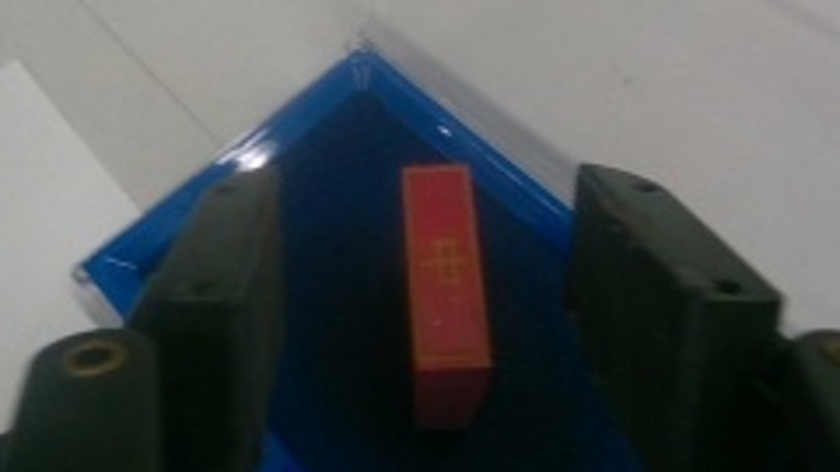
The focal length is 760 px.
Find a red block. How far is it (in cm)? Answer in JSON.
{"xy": [446, 291], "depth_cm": 11.1}
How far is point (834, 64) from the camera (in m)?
0.191
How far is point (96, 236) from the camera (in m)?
0.183
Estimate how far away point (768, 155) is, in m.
0.180
